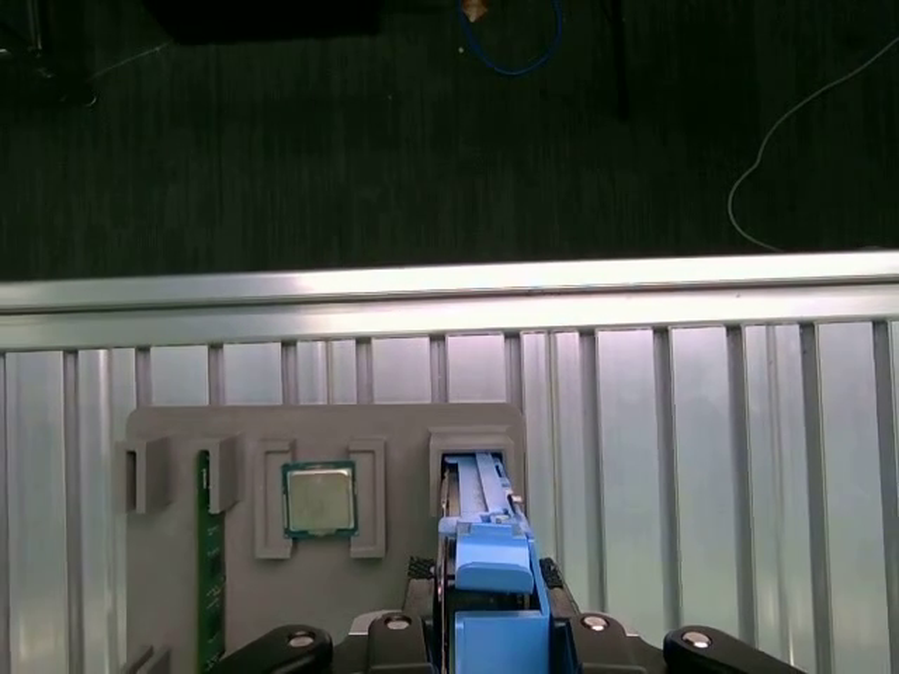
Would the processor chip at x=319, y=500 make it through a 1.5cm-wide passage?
No.
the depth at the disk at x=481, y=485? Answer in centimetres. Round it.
About 21cm.
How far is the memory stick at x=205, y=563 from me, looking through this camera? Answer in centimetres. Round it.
About 27cm.
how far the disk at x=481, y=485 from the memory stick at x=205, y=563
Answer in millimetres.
About 152mm.
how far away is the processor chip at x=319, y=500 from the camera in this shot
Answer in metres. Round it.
About 0.27m.
